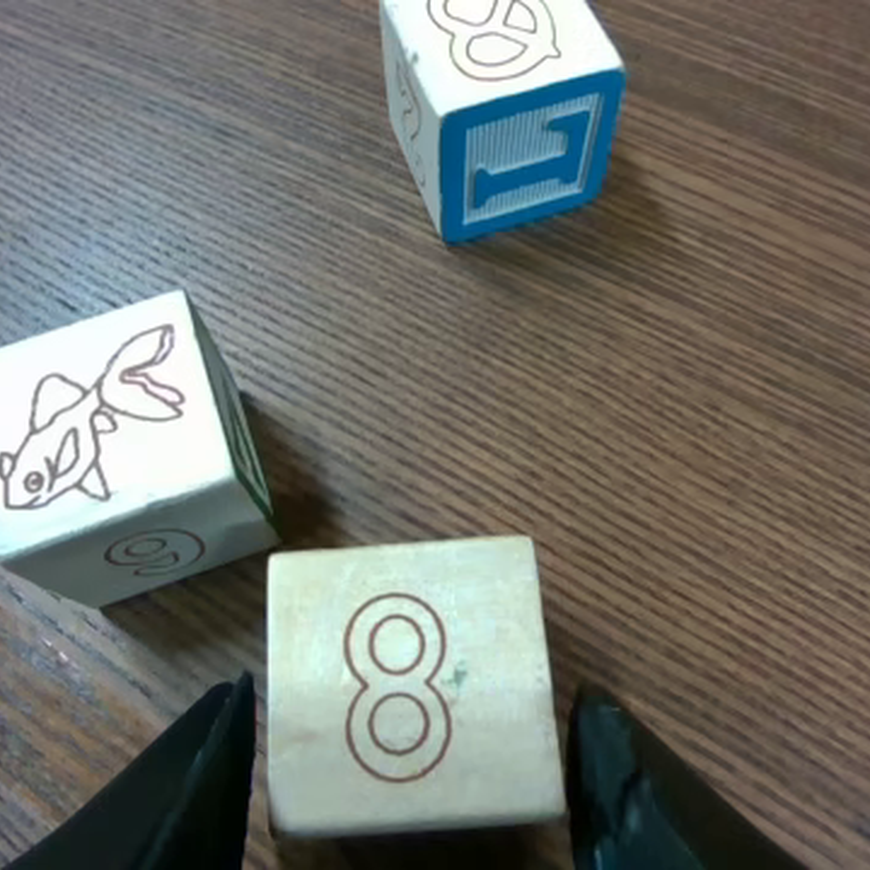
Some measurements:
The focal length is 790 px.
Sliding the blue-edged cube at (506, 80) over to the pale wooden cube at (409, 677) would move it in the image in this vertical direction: down.
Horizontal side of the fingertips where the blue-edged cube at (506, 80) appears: right
